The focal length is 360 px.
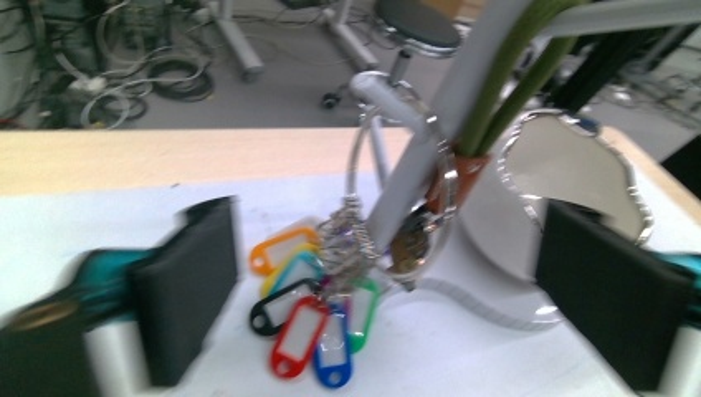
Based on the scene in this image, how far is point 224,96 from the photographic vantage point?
1.322 meters

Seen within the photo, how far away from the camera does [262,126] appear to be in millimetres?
1290

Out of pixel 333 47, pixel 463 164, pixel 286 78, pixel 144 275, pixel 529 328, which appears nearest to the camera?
pixel 144 275

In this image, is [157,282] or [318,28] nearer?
[157,282]

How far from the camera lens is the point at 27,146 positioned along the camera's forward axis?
0.868ft

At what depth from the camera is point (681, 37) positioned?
9.299ft

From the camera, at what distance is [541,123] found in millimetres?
260

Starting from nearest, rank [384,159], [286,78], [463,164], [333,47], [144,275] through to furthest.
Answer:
[144,275]
[463,164]
[384,159]
[286,78]
[333,47]

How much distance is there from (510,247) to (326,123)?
4.027 ft

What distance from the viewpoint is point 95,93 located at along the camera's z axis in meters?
1.117

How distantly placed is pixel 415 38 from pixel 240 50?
0.750m

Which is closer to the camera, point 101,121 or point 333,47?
point 101,121

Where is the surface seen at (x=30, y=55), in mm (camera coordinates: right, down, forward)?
(-969, -432, 1079)

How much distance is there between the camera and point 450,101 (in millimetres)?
143

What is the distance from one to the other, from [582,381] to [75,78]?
1454mm

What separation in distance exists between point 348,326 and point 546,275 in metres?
0.161

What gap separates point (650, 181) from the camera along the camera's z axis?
0.495 metres

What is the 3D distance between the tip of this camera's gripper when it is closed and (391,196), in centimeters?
7.7

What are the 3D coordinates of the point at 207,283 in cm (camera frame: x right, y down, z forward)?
(-3.2, 1.9, 7.9)

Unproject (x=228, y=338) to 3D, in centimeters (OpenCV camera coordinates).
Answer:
(-7.1, 8.1, 20.8)

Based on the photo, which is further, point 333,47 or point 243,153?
point 333,47

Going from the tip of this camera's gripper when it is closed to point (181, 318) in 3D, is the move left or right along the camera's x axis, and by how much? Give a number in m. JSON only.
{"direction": "left", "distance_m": 0.042}

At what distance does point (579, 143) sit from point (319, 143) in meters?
0.227

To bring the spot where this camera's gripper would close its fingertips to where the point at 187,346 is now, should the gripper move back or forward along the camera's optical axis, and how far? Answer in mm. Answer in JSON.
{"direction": "back", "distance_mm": 42}

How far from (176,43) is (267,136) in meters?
1.354

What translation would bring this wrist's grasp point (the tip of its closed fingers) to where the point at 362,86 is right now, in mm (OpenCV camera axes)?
(-6, -44, 5)

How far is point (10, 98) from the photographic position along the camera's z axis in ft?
3.351
